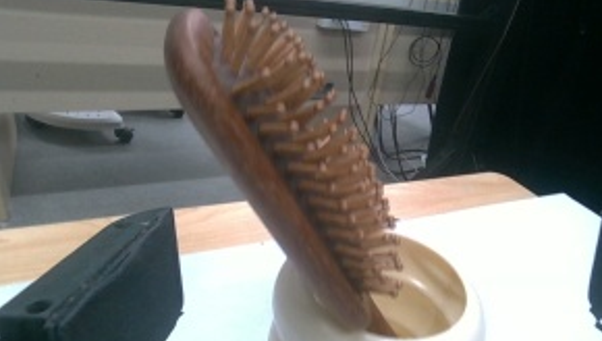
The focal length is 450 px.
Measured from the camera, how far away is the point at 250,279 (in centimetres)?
33.8

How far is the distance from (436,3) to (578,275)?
130.2 centimetres

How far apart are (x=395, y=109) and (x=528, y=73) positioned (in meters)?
0.541

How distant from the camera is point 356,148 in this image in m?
0.145

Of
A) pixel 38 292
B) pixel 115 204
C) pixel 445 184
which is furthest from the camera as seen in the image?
pixel 115 204

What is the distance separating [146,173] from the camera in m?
1.666

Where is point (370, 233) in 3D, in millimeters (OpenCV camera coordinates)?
(24, 22, 151)

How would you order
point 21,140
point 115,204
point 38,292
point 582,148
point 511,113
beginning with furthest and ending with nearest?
point 21,140
point 115,204
point 511,113
point 582,148
point 38,292

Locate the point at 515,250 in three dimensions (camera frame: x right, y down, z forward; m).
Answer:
(0.208, 0.077, 0.414)

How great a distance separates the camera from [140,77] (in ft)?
4.326

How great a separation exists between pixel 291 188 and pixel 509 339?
26.4 cm

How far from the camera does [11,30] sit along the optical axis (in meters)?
1.147

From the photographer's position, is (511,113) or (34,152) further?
(34,152)

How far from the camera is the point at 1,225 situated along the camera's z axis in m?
1.326

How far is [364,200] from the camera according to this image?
0.483ft

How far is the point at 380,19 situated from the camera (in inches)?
44.91

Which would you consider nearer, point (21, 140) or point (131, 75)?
point (131, 75)

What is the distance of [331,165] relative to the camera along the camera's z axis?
5.33 inches

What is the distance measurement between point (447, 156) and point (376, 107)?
34.2 cm

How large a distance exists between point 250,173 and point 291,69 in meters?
0.032

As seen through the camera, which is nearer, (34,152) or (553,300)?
(553,300)

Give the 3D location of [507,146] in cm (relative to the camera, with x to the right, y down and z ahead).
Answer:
(67.8, -7.8, 142.5)

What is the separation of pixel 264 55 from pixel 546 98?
146.2 centimetres
